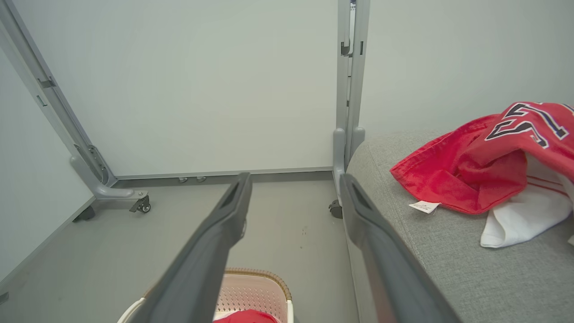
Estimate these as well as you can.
* **the seat @ 449,269 camera range:** 22.5 cm
* **closer: point 384,13 or point 87,54:** point 384,13
* **distance camera to point 219,246:** 7.5 cm
* **further back: point 497,160 or point 102,60:** point 102,60
* **distance point 219,246 to the seat @ 449,269:** 25.9 cm
* **camera proximity point 473,124 vs point 312,80:** point 473,124
